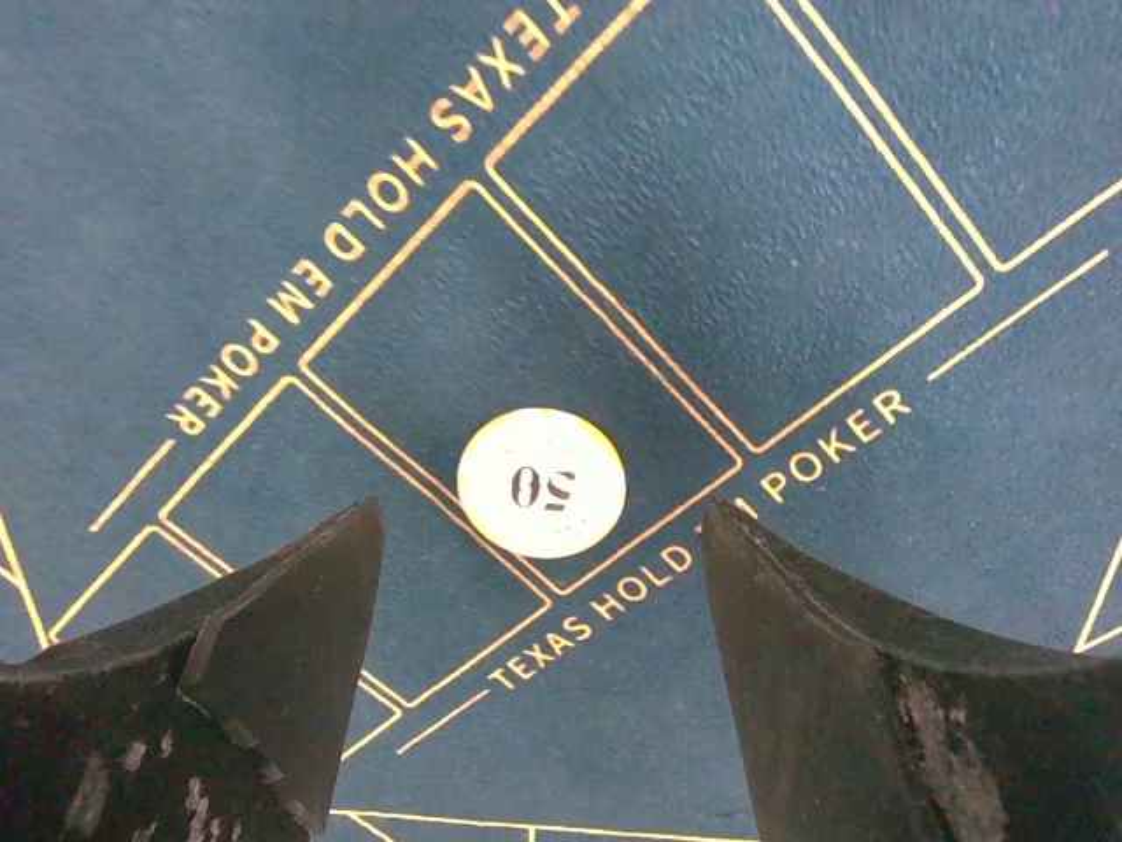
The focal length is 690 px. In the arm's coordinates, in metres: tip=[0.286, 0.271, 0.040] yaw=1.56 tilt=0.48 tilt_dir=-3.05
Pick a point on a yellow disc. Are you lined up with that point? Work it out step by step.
Yellow disc: pixel (539, 478)
Going straight down, the gripper lands at: (547, 476)
Error right in the image ≈ -0.001 m
Error up in the image ≈ 0.000 m
Image right, in the arm's axes = (cos(yaw), sin(yaw)) = (cos(1.56), sin(1.56)) = (0.011, 1.000)
Image up, in the arm's axes = (-sin(yaw), cos(yaw)) = (-1.000, 0.011)
Move = error right · image right + error up · image up = -0.001 · (0.011, 1.000) + 0.000 · (-1.000, 0.011) = (0.000, -0.001) m
Goal = tip + move = (0.286, 0.271) + (0.000, -0.001) = (0.286, 0.270) m
Length of the move = √(0.000² + (-0.001)²) = 0.001 m
Lined up (within 0.02 m)? 0.001 < 0.02, so yes
